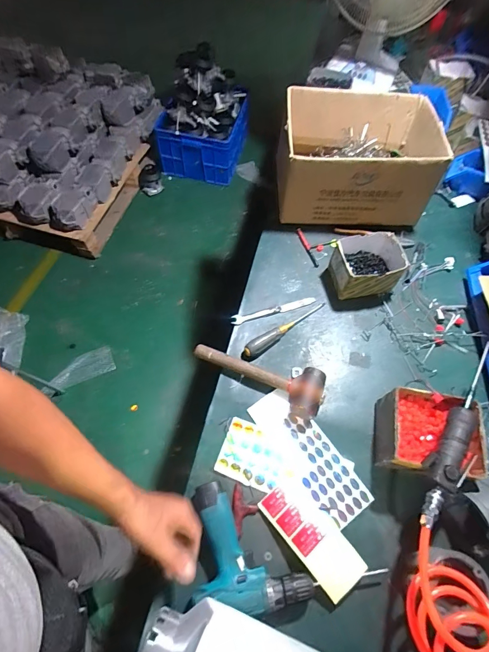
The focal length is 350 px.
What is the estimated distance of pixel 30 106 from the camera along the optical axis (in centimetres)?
174.6

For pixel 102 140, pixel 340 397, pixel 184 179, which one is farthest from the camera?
pixel 184 179

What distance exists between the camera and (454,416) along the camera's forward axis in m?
0.584

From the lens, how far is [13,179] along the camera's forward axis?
1.619 metres

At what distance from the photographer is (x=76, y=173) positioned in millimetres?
1720

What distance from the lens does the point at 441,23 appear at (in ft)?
4.891

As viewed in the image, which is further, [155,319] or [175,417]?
[155,319]

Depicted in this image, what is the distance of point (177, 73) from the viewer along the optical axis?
1.810 m

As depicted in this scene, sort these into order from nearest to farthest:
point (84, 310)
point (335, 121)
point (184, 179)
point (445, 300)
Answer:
point (445, 300), point (335, 121), point (84, 310), point (184, 179)

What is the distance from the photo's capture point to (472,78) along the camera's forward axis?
3.924 feet

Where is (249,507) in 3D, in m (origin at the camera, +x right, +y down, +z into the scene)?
(0.009, 0.320, 0.610)

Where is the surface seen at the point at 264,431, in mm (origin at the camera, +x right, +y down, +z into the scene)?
(38, 208, 683)

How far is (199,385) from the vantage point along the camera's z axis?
56.79 inches

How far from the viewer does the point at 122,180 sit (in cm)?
189.9

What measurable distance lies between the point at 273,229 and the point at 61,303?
3.817 ft

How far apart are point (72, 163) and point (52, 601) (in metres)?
1.844

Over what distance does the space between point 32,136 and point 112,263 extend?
28.43 inches

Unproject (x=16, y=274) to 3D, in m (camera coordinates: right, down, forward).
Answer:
(-1.165, -0.263, 1.769)

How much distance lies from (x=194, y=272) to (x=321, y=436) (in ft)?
3.984

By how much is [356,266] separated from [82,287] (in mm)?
1325

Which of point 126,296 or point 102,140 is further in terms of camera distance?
point 102,140

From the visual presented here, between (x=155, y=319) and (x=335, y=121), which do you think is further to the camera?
(x=155, y=319)

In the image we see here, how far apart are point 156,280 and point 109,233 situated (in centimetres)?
41.2
